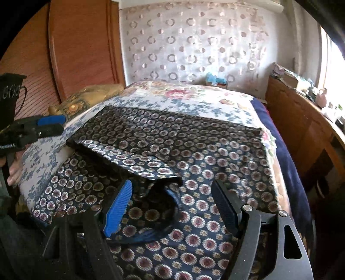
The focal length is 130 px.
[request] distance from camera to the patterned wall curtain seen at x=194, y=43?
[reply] 4.8 ft
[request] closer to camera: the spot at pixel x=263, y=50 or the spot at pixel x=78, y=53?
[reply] the spot at pixel x=78, y=53
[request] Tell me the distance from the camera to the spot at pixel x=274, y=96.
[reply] 4.3 ft
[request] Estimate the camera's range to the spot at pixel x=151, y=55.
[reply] 5.6 ft
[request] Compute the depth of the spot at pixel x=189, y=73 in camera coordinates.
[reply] 5.9 ft
